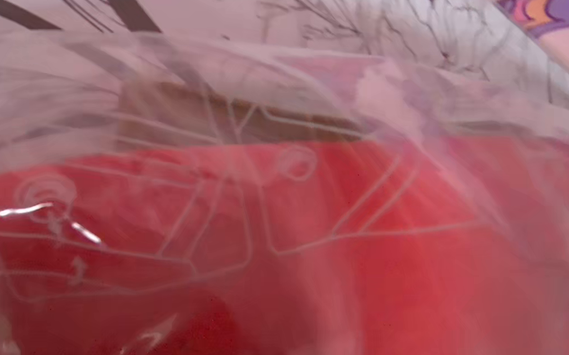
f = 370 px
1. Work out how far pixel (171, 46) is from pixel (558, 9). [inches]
10.8
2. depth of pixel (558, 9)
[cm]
31.0
